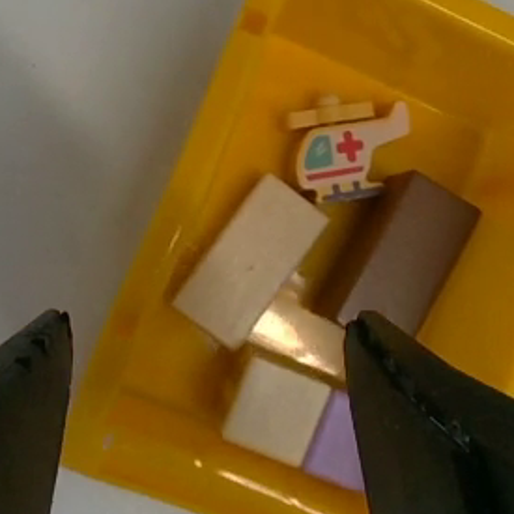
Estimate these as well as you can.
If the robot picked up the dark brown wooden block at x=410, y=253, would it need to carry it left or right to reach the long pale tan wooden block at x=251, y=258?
left
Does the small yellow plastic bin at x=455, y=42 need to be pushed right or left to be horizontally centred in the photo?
left
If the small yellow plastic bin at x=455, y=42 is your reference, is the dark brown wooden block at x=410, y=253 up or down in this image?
down
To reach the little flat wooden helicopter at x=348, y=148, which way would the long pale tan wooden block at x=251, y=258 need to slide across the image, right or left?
right
